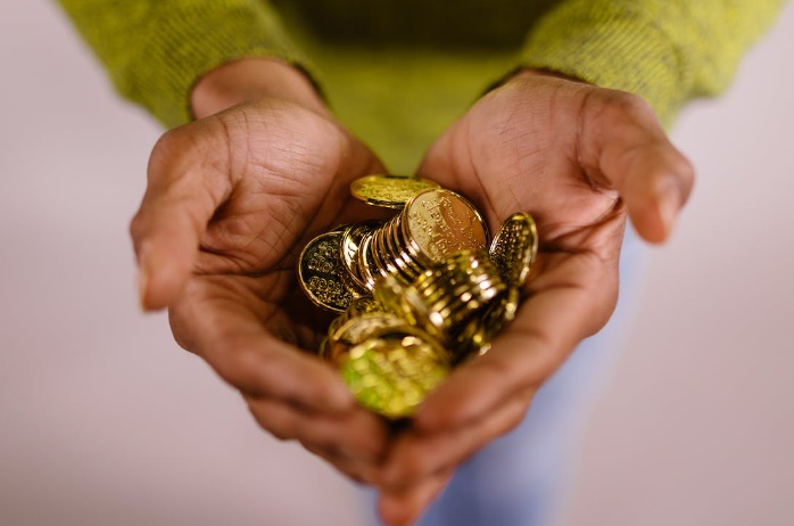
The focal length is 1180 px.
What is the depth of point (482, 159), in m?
0.447
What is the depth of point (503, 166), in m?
0.438
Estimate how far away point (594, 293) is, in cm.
39.0
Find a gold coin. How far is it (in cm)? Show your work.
Location: (393, 375)
Edges: (342, 377), (447, 371)
Span in pixels = √((447 − 342)² + (377 − 371)²) = 105 px
Real span ≈ 3.4 cm
Distance = focal length × real span / span in pixels = 1180 × 3.4 / 105 = 38.2 cm
